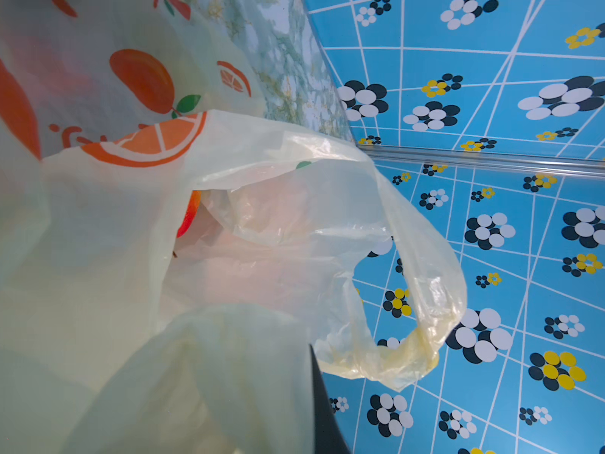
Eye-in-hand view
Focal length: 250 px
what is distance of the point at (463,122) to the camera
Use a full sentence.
The z-distance from the camera to the point at (463,122) is 65.8 centimeters.

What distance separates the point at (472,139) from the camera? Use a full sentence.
The point at (472,139) is at a depth of 71.0 centimeters.

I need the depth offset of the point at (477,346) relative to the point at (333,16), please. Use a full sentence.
The additional distance from the camera to the point at (477,346), beyond the point at (333,16), is 21.7 centimeters.

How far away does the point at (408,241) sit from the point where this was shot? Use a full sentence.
Measured from the camera, the point at (408,241) is 19.2 centimeters away.

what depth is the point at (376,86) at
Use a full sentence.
The camera sees the point at (376,86) at a depth of 62.2 centimeters.

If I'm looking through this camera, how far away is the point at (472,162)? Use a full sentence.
The camera's distance to the point at (472,162) comes out to 76.8 centimeters.

